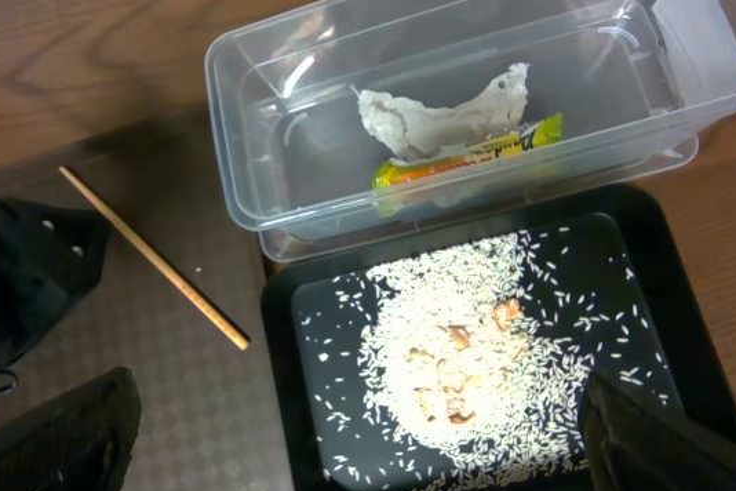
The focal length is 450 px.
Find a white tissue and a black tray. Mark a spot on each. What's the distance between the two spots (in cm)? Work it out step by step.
White tissue: pixel (414, 128), depth ≈ 33.0 cm
Black tray: pixel (619, 213), depth ≈ 31.6 cm
Offset across the image ≈ 15.8 cm
Depth offset = 33.0 - 31.6 = 1.4 cm
Total distance = sqrt(offset across the image^2 + depth offset^2) = sqrt(15.8^2 + 1.4^2) = 15.9 cm
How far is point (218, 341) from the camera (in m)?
0.353
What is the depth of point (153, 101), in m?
0.402
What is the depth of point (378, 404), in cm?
32.6
